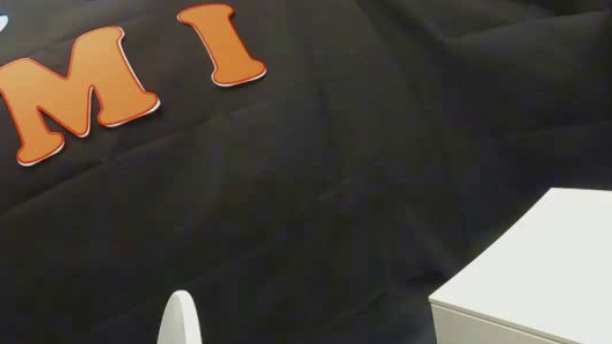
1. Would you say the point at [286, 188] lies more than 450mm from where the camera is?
yes
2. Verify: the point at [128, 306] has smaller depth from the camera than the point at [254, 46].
yes
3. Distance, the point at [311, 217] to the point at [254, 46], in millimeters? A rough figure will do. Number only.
622
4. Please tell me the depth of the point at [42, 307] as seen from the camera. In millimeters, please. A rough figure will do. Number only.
775
